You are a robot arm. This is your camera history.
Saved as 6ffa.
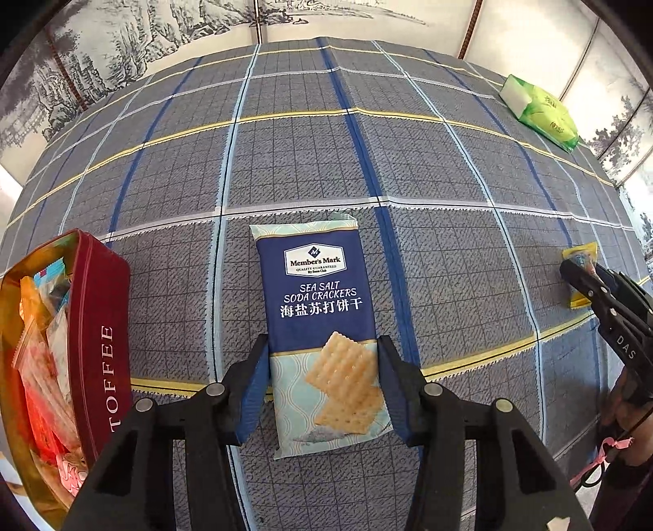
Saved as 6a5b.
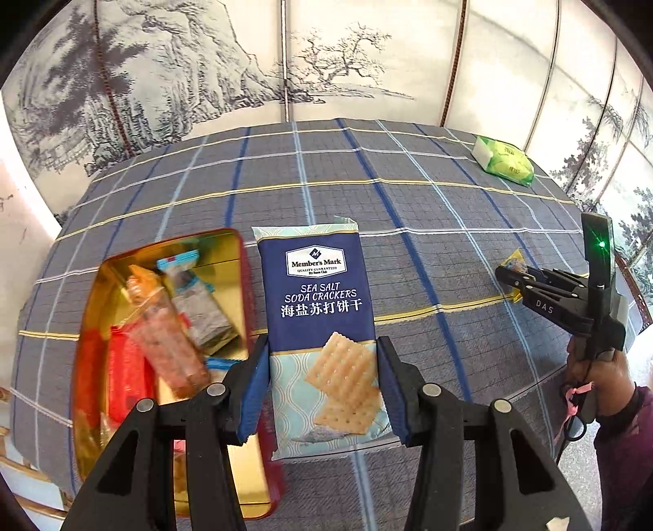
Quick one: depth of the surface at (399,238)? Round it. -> The camera is 11 inches from the surface at (399,238).
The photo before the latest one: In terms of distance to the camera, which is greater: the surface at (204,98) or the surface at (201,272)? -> Probably the surface at (204,98).
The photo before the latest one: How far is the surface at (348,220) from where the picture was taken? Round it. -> It's about 5 inches away.
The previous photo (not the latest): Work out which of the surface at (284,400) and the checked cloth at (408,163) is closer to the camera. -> That would be the surface at (284,400).
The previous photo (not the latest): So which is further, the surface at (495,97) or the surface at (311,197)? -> It would be the surface at (495,97).
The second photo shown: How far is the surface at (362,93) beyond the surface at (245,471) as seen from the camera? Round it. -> Just about 17 inches.
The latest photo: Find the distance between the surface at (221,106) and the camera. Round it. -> It's about 21 inches away.
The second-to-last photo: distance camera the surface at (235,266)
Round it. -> Close to 5 inches.
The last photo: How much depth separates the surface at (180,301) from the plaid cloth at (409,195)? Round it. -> I'd say 6 inches.
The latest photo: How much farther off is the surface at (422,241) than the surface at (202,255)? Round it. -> Around 2 inches, I think.
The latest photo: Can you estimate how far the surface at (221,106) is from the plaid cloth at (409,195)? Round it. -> Roughly 22 inches in a straight line.
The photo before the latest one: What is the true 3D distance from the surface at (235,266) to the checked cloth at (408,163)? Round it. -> They're about 6 inches apart.
